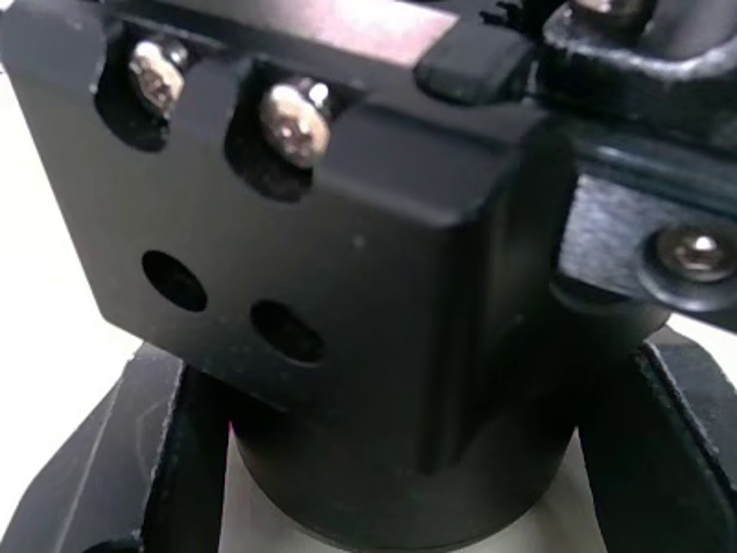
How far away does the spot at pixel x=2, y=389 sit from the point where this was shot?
Depth: 103 mm.
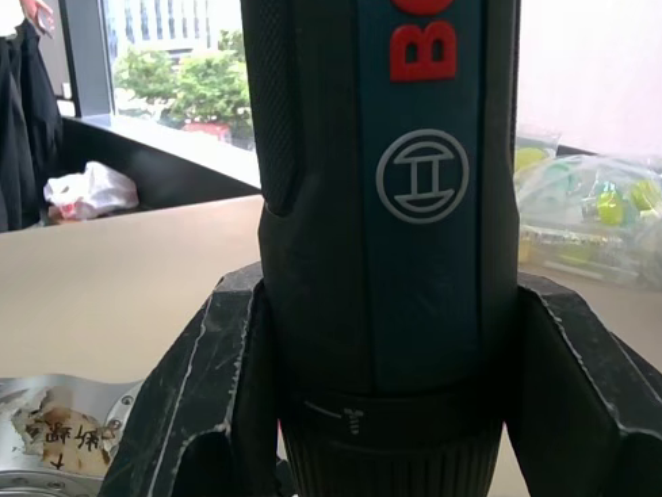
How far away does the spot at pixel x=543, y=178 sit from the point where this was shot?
Depth: 582 mm.
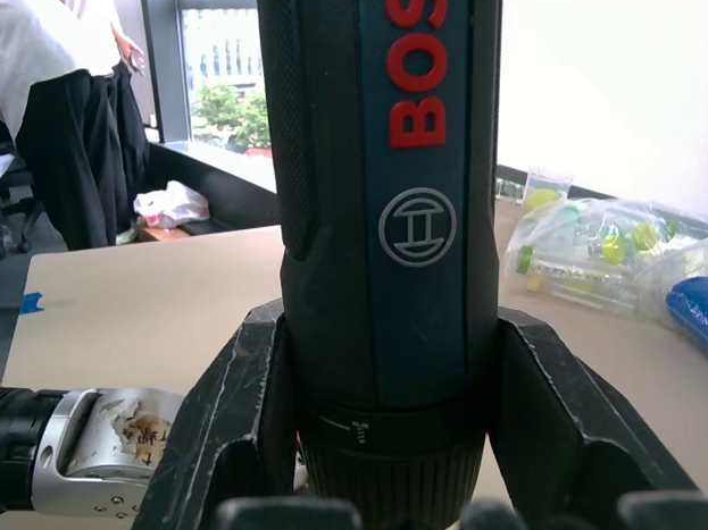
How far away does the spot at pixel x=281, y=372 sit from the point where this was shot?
Depth: 70 mm.
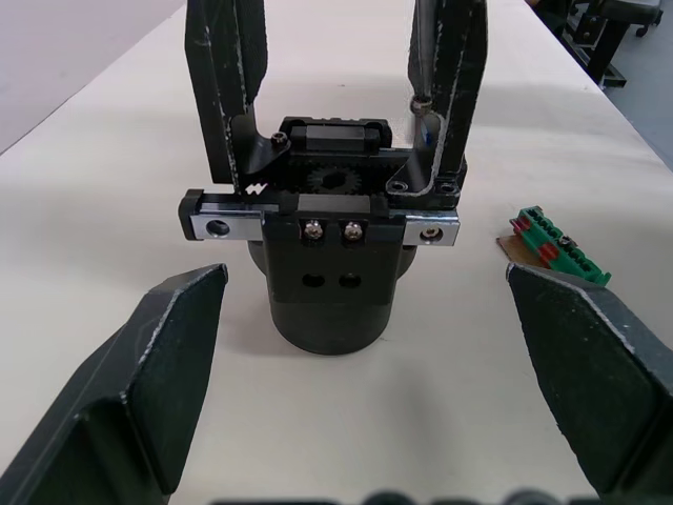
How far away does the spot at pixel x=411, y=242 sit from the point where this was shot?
Depth: 109 mm.
